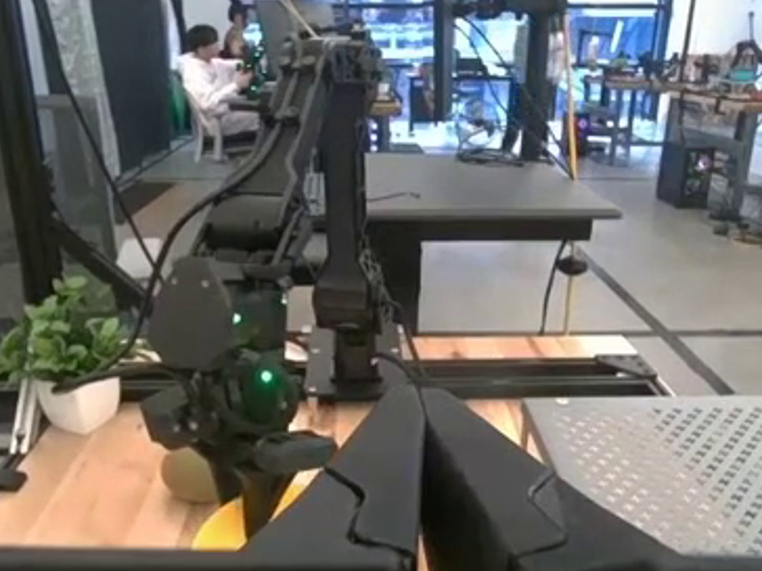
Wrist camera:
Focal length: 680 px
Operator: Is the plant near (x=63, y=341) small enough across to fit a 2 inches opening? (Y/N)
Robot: N.
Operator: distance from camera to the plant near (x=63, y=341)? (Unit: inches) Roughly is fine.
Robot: About 29 inches.
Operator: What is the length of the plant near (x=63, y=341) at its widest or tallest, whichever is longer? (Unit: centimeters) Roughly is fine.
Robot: About 12 centimeters.
